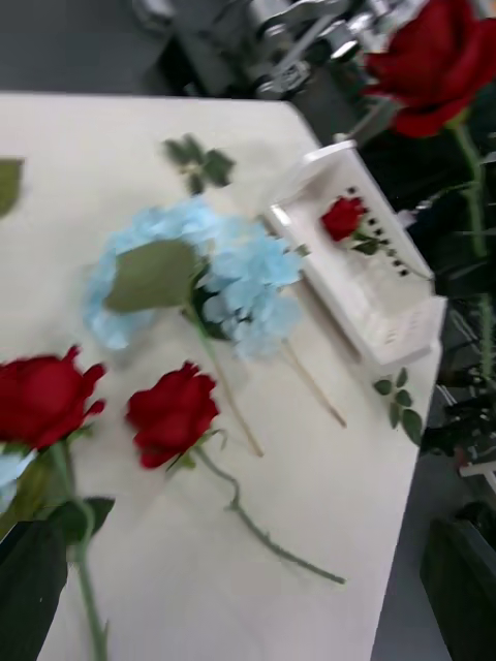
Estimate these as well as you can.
Which direction of camera yaw, left or right, would bring the bloom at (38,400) closer to the middle of the image?
Answer:
left
If the bloom were spun around to face directly away from the red flower at (180,409), which side of the picture would it be facing, left or right?
Answer:
left
